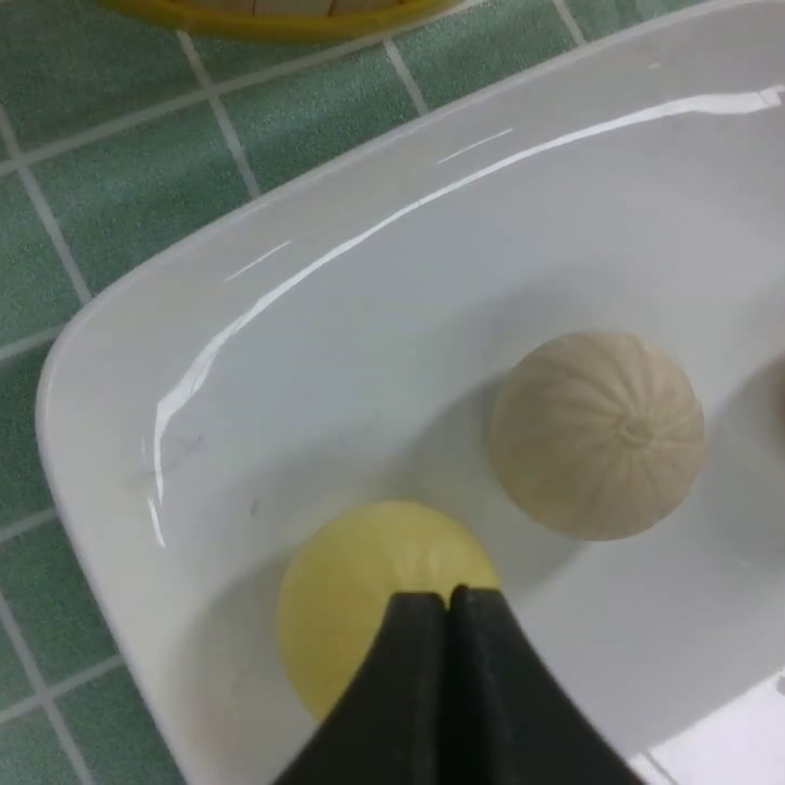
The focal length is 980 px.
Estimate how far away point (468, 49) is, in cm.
25.9
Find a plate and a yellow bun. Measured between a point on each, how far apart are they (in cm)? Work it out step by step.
Plate: at (463, 273), depth ≈ 25.3 cm
Yellow bun: at (345, 589), depth ≈ 21.3 cm
Offset in the image plane ≈ 7.9 cm
Depth offset = 25.3 − 21.3 = 4.0 cm
Distance = √(offset in the image plane² + depth offset²) = √(7.9² + 4.0²) = 8.9 cm
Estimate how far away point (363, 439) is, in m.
0.249
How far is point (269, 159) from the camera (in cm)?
24.8
